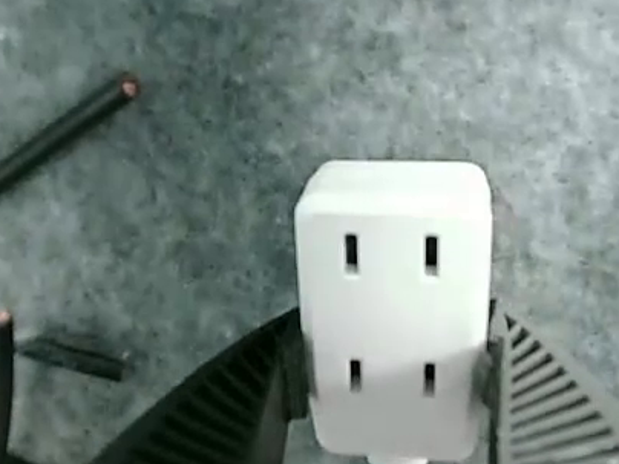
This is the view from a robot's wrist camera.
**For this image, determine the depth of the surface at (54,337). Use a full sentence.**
From the viewpoint of this photo, the surface at (54,337) is 127 mm away.

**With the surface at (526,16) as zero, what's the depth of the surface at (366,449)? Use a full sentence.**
The camera's distance to the surface at (366,449) is greater than its distance to the surface at (526,16) by 27 mm.

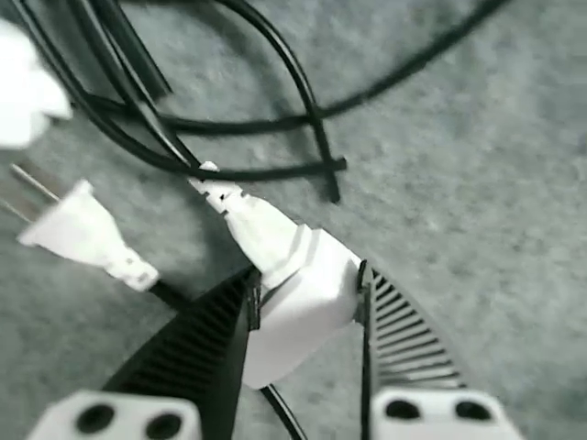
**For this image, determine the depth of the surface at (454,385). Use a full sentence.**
From the viewpoint of this photo, the surface at (454,385) is 82 mm away.

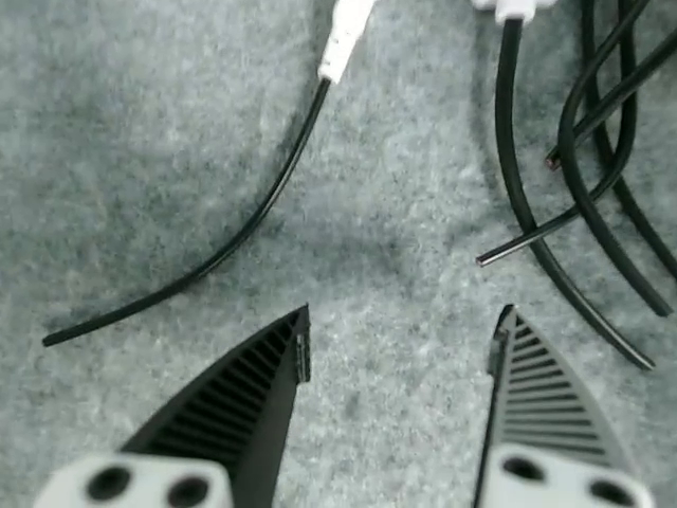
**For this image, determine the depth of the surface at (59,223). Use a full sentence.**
From the viewpoint of this photo, the surface at (59,223) is 157 mm away.

